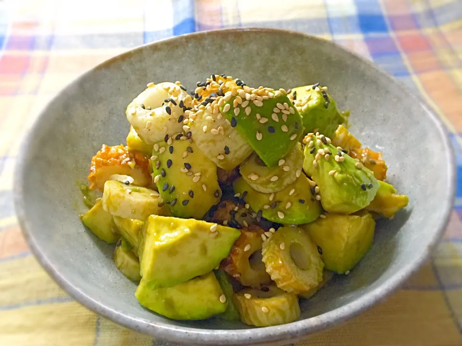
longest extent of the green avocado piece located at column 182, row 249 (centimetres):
3.5
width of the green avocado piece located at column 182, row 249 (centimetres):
2.1
